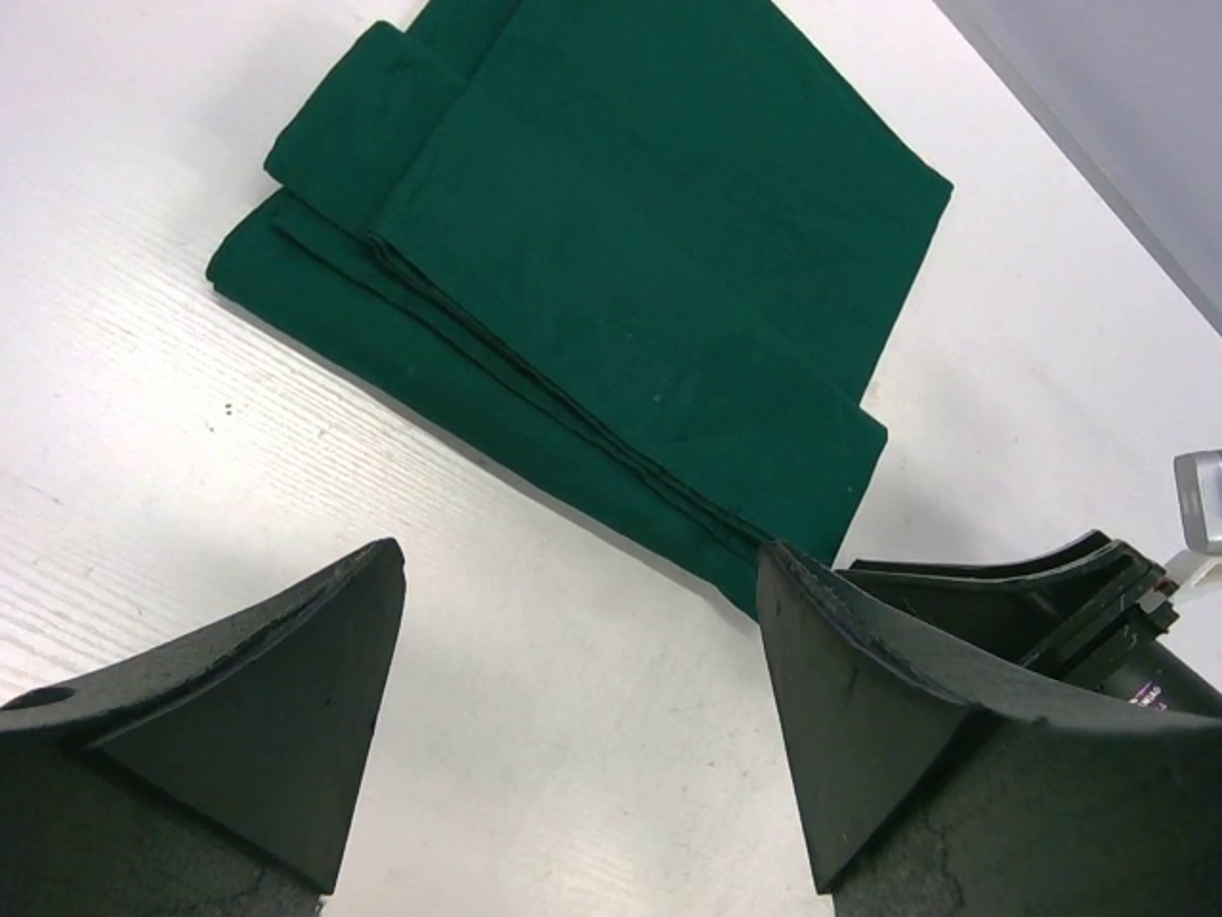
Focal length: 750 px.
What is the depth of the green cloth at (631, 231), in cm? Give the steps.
True size ≈ 33.1 cm
Edge pixels: (344, 59), (870, 374)
Size in the image = √((870 - 344)² + (374 - 59)²) = 613 px
Depth = focal length · true size / size in the image = 750 · 33.1 / 613 = 40.5 cm
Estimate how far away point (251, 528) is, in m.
0.32
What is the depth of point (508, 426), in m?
0.34
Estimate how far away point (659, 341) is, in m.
0.37
